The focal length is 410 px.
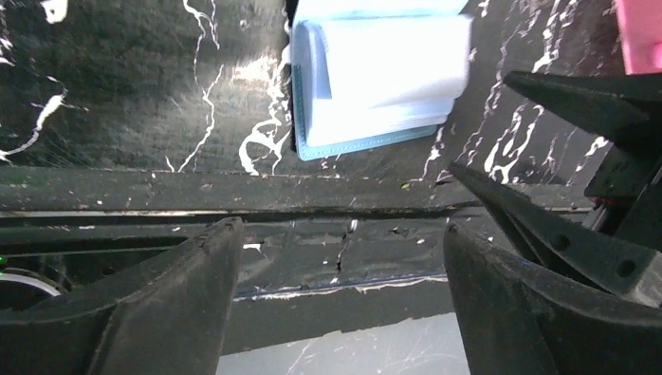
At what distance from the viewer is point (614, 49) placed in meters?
0.335

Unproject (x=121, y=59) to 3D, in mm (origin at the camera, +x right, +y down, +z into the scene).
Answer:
(-98, -60, 194)

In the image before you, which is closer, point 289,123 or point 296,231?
point 289,123

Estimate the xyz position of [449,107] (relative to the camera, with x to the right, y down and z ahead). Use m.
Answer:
(0.079, -0.053, 0.268)

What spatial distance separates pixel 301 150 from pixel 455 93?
0.345 feet

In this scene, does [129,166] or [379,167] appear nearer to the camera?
[129,166]

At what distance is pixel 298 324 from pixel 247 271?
76 millimetres

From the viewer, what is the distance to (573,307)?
2.77 inches

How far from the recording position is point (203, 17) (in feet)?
0.651

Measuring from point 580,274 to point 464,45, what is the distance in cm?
14.0

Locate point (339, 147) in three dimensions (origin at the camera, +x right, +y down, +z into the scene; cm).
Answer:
(0.5, -2.5, 25.9)

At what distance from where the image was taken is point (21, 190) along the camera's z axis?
21.9 cm

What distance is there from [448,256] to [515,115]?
0.227 m

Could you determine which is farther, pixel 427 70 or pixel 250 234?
pixel 250 234

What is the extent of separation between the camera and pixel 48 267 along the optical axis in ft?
0.727

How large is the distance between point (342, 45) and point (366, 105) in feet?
0.121

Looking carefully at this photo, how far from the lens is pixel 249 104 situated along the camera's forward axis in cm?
23.1

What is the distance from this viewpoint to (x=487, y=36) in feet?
0.896

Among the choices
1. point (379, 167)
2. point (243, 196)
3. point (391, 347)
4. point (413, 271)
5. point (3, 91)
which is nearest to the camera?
point (3, 91)

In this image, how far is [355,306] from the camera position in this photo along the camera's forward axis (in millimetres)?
359

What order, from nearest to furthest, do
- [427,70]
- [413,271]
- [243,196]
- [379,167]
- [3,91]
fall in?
[3,91]
[427,70]
[243,196]
[379,167]
[413,271]

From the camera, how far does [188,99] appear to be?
0.215 metres

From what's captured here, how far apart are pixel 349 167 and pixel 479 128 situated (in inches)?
4.46
